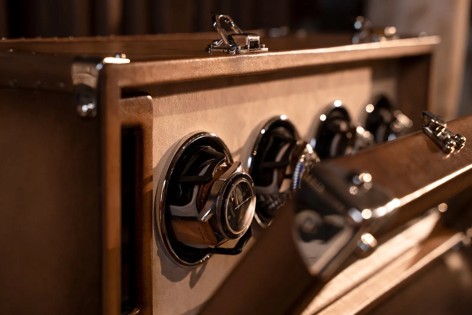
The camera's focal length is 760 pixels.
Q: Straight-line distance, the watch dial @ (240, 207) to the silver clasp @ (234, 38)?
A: 4.7in
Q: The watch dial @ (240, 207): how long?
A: 1.3in
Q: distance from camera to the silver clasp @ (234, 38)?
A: 20.6in
